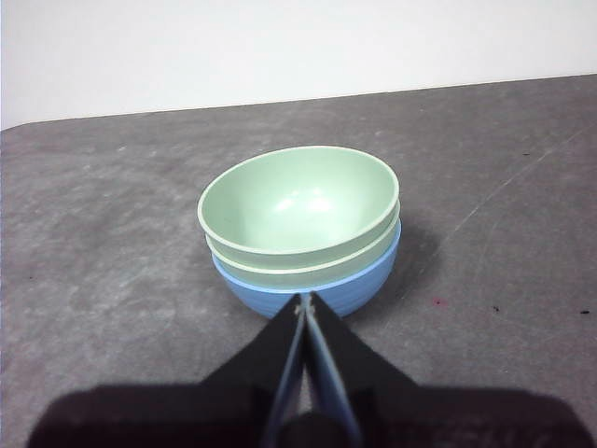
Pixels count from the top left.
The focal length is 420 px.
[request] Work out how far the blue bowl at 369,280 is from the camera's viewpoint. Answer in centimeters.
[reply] 25.9
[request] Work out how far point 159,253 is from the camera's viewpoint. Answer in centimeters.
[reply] 40.6
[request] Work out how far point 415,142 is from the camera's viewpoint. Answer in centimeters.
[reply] 53.6
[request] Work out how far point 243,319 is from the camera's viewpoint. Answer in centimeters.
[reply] 31.3
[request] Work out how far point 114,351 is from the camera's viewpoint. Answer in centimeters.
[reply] 30.4
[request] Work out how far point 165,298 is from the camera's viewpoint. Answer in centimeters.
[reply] 34.7
